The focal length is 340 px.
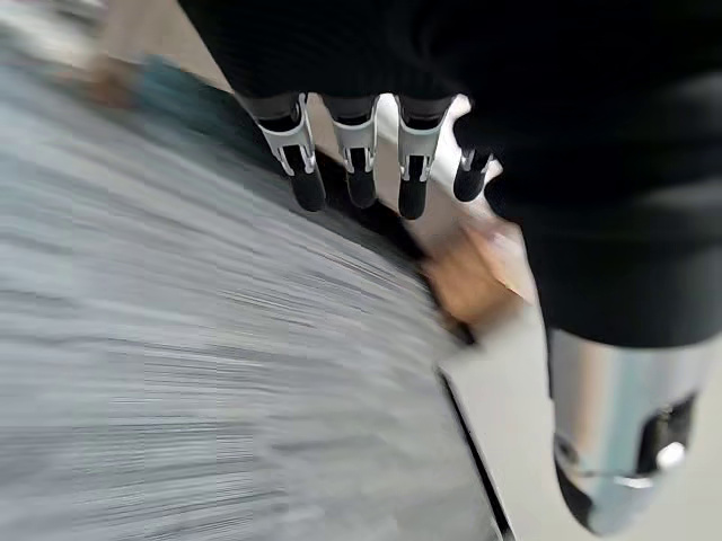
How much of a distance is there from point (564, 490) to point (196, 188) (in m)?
1.081

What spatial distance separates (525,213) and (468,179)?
0.124m

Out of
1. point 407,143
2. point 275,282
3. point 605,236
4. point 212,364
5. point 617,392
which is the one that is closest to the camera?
point 605,236

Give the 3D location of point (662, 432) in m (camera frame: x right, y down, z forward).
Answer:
(0.099, 0.051, 0.115)

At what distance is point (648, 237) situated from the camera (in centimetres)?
6.3

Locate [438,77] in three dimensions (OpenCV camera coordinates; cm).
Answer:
(1.3, -4.0, 6.7)

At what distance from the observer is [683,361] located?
0.098 m

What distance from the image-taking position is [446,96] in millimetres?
83

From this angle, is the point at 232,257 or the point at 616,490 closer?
the point at 616,490

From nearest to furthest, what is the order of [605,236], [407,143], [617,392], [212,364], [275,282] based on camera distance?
[605,236] → [617,392] → [407,143] → [212,364] → [275,282]

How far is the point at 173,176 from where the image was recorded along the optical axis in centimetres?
94.9

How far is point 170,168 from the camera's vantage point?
0.960 m

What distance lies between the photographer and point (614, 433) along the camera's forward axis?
120 millimetres

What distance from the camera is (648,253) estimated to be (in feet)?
0.216

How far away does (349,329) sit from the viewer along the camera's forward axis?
1.158 m

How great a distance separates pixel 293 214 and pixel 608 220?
124.7 cm

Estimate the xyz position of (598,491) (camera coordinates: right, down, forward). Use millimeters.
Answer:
(95, 88, 142)

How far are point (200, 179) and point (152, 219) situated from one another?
0.764 feet

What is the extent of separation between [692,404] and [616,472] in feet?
0.130

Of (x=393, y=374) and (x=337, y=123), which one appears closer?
(x=337, y=123)

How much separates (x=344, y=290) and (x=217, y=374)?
583mm

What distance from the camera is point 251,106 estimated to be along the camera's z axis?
0.111m
